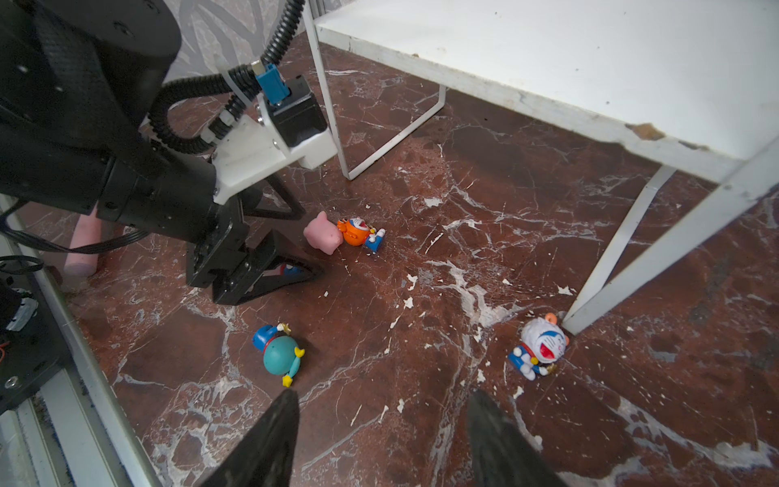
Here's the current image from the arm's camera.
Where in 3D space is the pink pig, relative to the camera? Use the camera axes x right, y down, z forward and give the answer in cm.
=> (-5.9, -1.0, 28.9)
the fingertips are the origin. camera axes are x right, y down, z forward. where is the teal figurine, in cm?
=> (-7.8, 3.5, 13.1)
